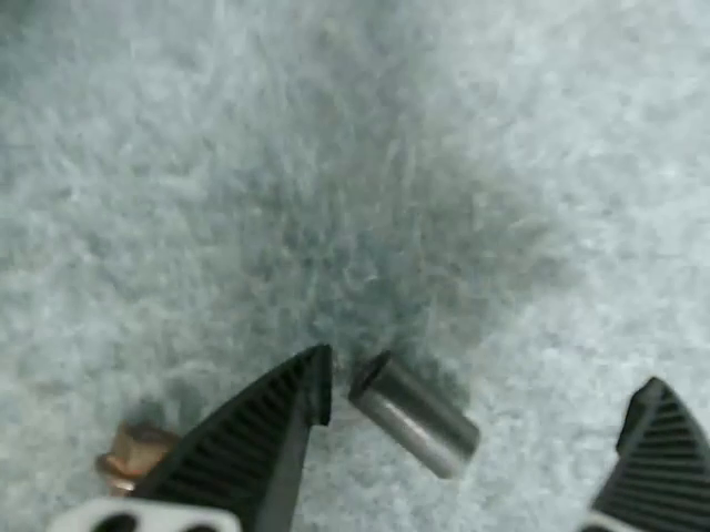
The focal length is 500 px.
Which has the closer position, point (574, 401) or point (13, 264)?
point (13, 264)

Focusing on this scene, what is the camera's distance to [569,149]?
0.17 meters

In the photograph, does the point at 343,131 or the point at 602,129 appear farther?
the point at 602,129

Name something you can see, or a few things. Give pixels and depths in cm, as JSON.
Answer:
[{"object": "bolt", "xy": [134, 452], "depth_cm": 11.4}, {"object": "sleeve", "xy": [413, 413], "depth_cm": 12.9}]

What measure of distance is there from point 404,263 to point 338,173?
0.03 metres

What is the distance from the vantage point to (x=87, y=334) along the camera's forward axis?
12.5 centimetres

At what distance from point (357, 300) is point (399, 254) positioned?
0.063 feet

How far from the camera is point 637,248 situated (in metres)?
0.17

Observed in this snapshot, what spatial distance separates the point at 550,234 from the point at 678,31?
103mm

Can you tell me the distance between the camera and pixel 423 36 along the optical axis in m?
0.16

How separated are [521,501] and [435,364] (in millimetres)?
49

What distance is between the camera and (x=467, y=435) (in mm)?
133

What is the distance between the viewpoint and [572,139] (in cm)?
17.1

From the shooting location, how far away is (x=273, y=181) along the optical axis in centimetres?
14.2

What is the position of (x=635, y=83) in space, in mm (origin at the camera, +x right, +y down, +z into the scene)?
(97, -66, 182)

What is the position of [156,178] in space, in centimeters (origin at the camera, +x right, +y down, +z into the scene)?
(-5.7, -2.3, 13.4)

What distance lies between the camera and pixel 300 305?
139 millimetres

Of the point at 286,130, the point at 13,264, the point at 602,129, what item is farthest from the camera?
the point at 602,129
